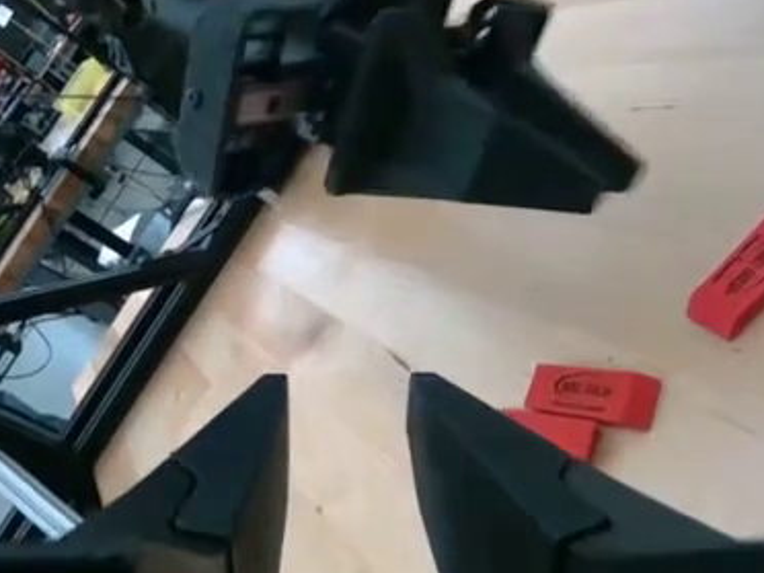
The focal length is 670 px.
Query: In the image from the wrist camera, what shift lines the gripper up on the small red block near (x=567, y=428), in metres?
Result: 0.094 m to the right and 0.084 m down.
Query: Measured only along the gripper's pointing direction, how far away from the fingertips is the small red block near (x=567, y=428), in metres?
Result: 0.125 m.
